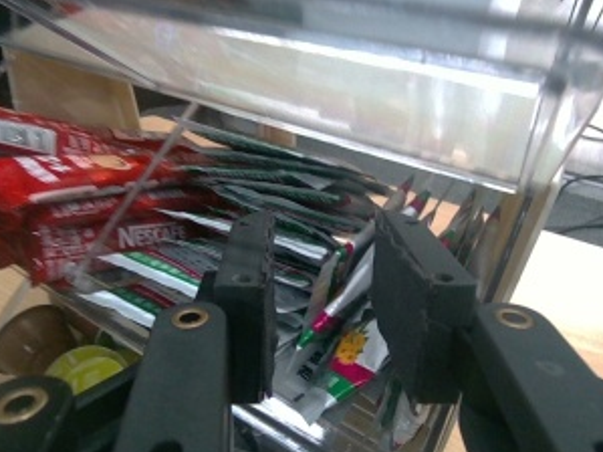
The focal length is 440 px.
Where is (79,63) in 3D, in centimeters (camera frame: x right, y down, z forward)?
(-10.3, -7.5, 19.8)

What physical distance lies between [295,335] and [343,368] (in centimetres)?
2.3

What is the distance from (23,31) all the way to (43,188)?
0.13 metres

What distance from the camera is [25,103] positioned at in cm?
24.2

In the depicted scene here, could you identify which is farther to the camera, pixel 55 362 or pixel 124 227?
pixel 55 362

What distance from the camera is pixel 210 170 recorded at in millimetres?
178

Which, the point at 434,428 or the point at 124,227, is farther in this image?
the point at 124,227

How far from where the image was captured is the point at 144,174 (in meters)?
0.17

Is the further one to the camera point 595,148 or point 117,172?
point 595,148

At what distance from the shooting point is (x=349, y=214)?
169 mm

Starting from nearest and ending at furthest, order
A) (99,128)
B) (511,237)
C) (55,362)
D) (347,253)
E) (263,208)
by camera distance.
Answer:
(511,237) < (347,253) < (263,208) < (99,128) < (55,362)

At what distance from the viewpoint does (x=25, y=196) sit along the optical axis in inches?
5.26

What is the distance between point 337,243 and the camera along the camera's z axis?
0.516ft

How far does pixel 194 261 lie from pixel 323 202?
5.5 cm

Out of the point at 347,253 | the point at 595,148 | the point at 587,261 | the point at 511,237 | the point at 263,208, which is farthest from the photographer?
the point at 595,148

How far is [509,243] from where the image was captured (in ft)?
0.41

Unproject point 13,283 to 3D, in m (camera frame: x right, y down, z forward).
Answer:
(-0.287, 0.057, 0.425)

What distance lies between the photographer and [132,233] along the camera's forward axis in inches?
6.90

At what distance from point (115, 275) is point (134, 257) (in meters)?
0.01

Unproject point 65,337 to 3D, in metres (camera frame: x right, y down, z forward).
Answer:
(-0.157, 0.074, 0.286)

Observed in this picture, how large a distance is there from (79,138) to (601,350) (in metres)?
0.42

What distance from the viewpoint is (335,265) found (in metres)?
0.15

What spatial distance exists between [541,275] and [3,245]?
0.44 m
